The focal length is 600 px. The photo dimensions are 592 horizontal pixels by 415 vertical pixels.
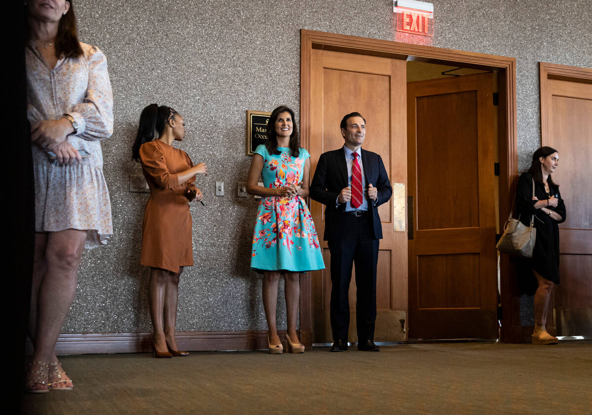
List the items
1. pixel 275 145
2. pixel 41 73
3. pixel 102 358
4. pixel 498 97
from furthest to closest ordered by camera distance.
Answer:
pixel 498 97
pixel 275 145
pixel 102 358
pixel 41 73

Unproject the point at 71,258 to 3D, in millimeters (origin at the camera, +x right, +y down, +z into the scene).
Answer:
(-699, 160, 1871)

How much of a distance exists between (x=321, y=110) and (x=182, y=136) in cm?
122

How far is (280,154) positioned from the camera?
386 cm

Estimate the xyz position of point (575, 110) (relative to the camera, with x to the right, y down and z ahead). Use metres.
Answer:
(2.43, -0.84, 5.22)

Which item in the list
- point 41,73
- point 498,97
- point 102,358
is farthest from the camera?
point 498,97

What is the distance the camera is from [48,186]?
188 cm

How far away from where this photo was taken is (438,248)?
5207mm

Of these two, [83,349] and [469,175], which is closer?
[83,349]

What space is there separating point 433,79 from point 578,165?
1.44 meters

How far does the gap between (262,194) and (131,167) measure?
86 cm

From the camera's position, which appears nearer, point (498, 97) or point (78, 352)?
point (78, 352)

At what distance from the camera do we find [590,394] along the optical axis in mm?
1887

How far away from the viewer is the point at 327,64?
4508 millimetres

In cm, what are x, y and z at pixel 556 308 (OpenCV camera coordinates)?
(211, 82, 487)

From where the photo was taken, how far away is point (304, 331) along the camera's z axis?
4.15 metres

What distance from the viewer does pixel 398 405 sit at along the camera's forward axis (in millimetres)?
1630

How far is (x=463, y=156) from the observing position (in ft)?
16.9

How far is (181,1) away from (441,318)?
131 inches

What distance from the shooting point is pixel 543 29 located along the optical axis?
16.6 ft

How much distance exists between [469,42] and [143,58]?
8.51 ft

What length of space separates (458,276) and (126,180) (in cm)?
287
